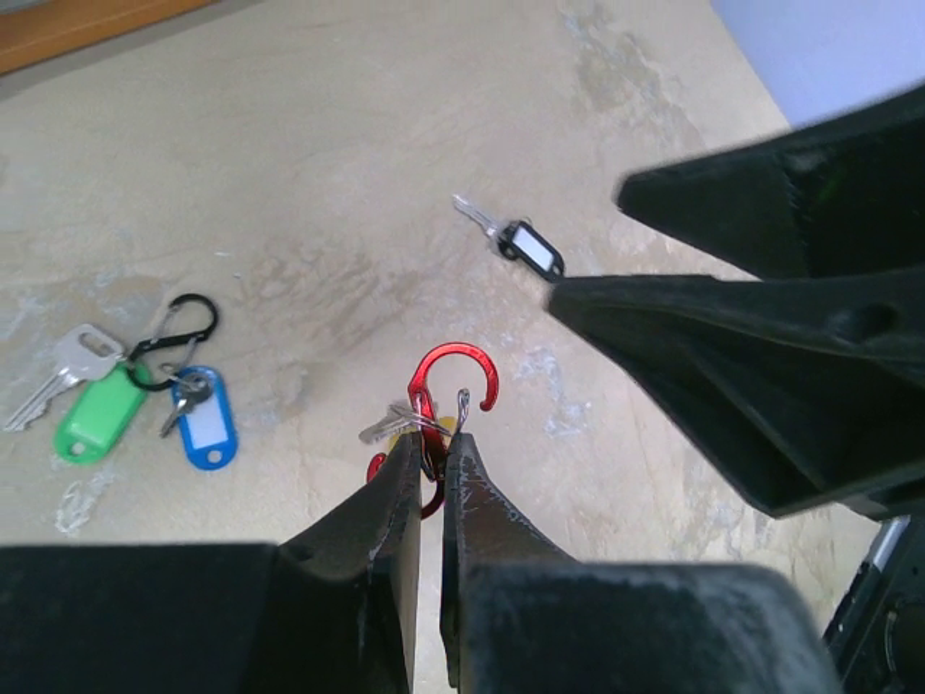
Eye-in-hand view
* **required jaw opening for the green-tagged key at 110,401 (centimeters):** 2.3
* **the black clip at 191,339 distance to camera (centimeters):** 26.0
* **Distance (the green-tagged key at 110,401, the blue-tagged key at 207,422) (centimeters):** 4.0
